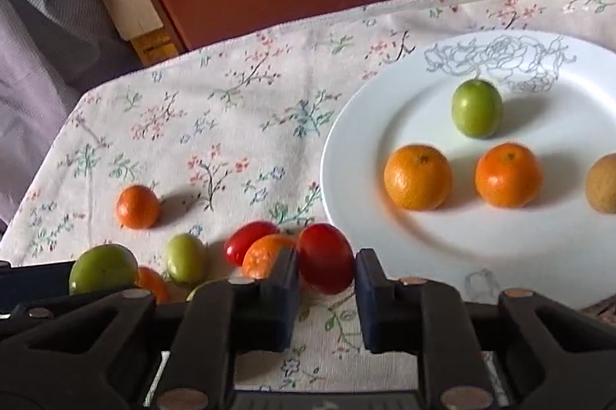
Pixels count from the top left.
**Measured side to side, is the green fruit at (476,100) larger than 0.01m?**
Yes

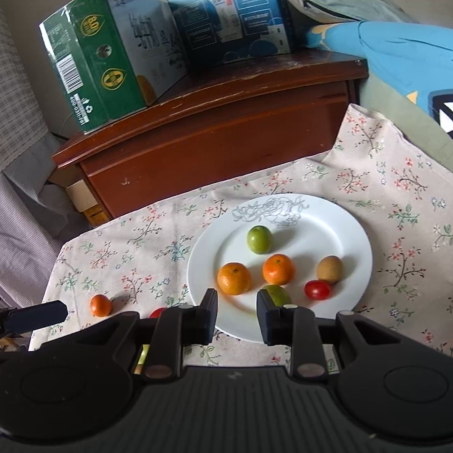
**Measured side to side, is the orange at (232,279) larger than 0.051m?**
No

